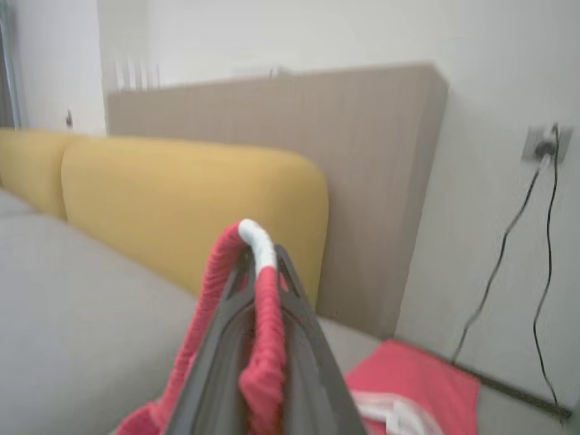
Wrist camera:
Comparing the surface at 119,299 and the wall panel near 357,121, the more distant object is the wall panel near 357,121.
As the crow flies, the wall panel near 357,121 to the surface at 352,75 is 0.107 m.
Taking depth into account, the surface at 241,176 and the surface at 119,299 are 0.400 m apart.
The range from the camera to the surface at 151,72 is 1.650 m.
